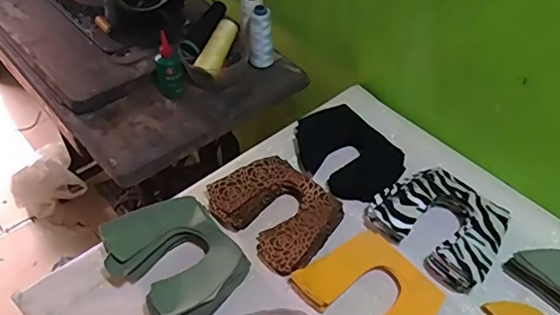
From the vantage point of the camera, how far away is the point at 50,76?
0.939 metres

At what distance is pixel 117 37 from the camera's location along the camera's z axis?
1.002m

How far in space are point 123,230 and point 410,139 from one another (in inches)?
18.46

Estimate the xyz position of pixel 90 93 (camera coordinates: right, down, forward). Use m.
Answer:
(-0.324, -0.109, 0.889)

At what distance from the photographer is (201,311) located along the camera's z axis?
595mm

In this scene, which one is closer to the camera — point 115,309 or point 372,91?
point 115,309

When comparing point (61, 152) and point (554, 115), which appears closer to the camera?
point (554, 115)

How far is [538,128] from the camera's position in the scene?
0.681 metres

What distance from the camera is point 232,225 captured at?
0.701 meters

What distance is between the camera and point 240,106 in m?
0.883

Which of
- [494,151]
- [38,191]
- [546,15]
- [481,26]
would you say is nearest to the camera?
[546,15]

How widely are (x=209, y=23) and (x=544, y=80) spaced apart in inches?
22.22

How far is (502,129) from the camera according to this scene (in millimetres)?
727

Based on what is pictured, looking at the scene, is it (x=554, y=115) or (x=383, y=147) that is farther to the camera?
(x=383, y=147)

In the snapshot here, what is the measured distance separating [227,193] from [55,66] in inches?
18.96

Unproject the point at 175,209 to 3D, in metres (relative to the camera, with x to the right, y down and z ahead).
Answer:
(-0.136, 0.068, 0.674)

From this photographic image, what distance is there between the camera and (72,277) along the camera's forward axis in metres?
0.645

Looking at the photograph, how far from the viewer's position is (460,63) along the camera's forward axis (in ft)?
2.383

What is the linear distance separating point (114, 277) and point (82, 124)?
1.075 feet

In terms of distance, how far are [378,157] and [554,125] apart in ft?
0.787

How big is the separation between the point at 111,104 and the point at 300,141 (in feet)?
1.110

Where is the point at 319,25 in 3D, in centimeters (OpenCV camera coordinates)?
(7.2, -24.1, 94.1)

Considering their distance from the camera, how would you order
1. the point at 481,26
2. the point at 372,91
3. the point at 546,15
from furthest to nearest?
the point at 372,91 → the point at 481,26 → the point at 546,15
